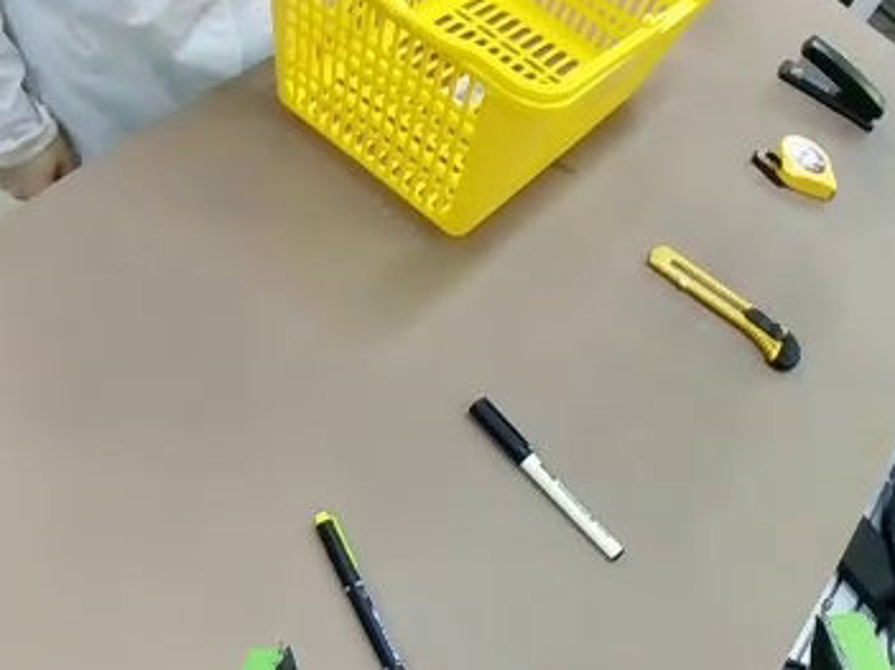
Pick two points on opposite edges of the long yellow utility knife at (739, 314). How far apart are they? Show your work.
True span ≈ 14.6 cm
Endpoints: (658, 248), (798, 363)
Span in the image = √((798 - 658)² + (363 - 248)²) = 181 px
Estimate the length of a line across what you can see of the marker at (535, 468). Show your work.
True span ≈ 13.7 cm
Endpoints: (474, 402), (615, 556)
Span in the image = √((615 - 474)² + (556 - 402)²) = 209 px
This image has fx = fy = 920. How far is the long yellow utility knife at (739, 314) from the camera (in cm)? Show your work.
Distance = focal length × true span / span in the image = 920 × 14.6 / 181 = 74.2 cm
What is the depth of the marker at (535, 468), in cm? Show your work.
Distance = focal length × true span / span in the image = 920 × 13.7 / 209 = 60.3 cm
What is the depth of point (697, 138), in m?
0.822
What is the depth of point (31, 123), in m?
0.714
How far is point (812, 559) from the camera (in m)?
0.640
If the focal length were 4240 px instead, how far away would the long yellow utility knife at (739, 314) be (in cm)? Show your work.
Distance = focal length × true span / span in the image = 4240 × 14.6 / 181 = 342.0 cm
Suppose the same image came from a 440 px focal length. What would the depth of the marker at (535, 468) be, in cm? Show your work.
Distance = focal length × true span / span in the image = 440 × 13.7 / 209 = 28.8 cm
